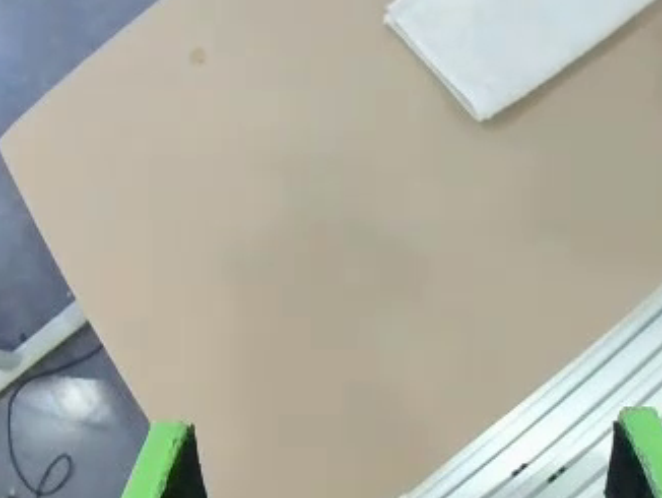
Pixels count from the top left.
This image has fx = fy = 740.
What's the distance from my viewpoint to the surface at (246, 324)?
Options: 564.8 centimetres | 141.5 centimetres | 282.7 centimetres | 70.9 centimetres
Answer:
70.9 centimetres
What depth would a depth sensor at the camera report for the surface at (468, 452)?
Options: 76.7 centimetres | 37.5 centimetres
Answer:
76.7 centimetres
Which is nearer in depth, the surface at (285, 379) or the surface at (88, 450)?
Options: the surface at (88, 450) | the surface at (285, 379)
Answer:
the surface at (285, 379)
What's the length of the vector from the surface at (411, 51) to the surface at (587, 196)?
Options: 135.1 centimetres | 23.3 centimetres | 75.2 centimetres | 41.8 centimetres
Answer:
23.3 centimetres
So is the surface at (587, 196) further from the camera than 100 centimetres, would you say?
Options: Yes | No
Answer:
No
